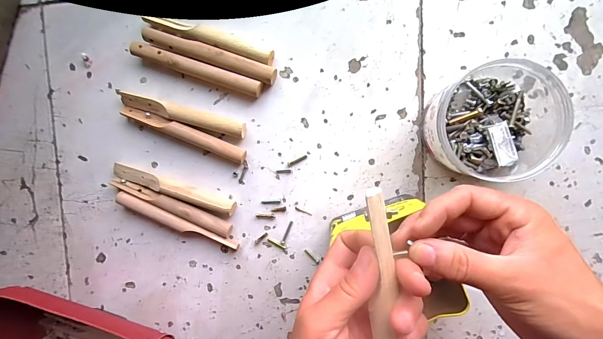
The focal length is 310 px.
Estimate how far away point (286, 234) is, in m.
0.400
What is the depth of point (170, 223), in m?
0.405
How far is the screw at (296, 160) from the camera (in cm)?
39.6
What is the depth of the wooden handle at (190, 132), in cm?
40.2
